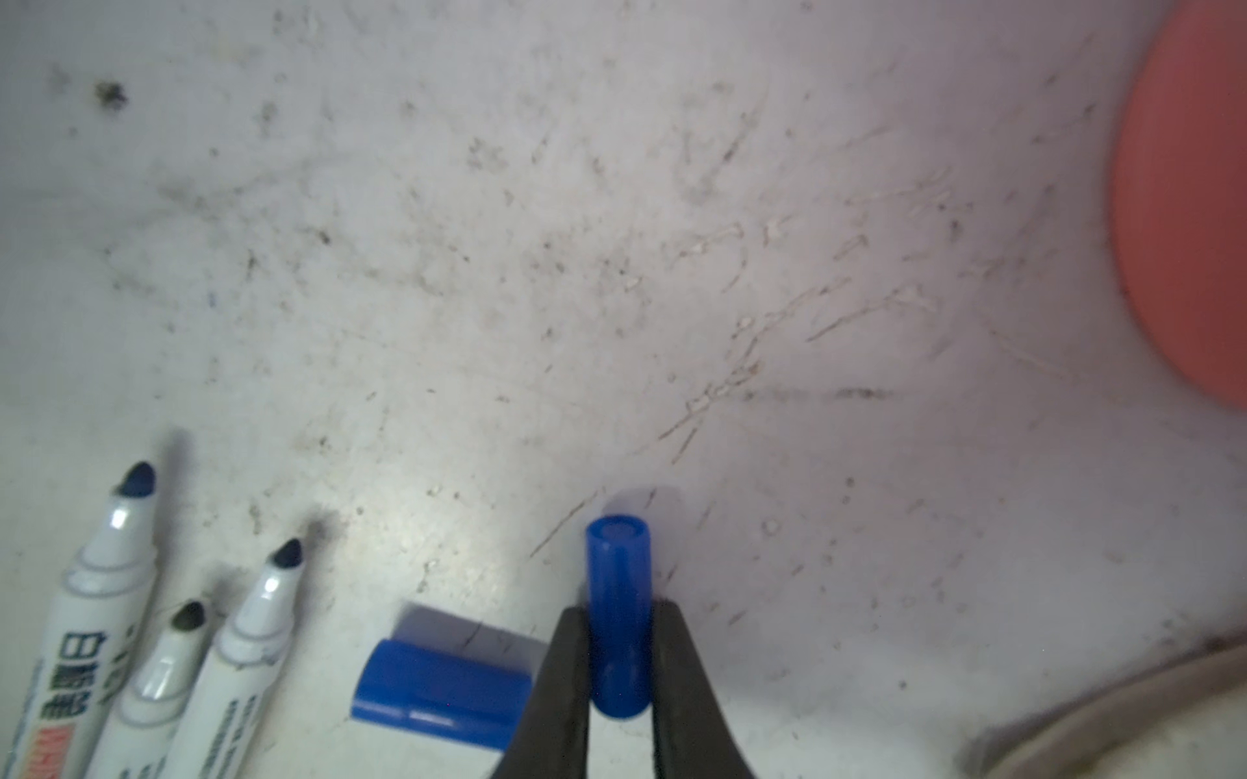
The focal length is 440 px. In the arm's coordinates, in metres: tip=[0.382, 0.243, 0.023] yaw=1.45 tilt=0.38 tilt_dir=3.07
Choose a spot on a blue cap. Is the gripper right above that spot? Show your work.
Blue cap: pixel (616, 608)
Where the gripper would land: (611, 626)
Offset right in the picture: about 0.002 m
Offset up in the picture: about 0.009 m
Picture right, in the arm's axes = (cos(yaw), sin(yaw)) = (cos(1.45), sin(1.45)) = (0.121, 0.993)
Picture up, in the arm's axes = (-sin(yaw), cos(yaw)) = (-0.993, 0.121)
Move = offset right * picture right + offset up * picture up = 0.002 * (0.121, 0.993) + 0.009 * (-0.993, 0.121) = (-0.009, 0.003) m
Goal = tip + move = (0.382, 0.243) + (-0.009, 0.003) = (0.373, 0.246) m
Distance to move = sqrt((-0.009)^2 + 0.003^2) = 0.009 m
Lined up (within 0.02 m)? 0.009 < 0.02, so yes
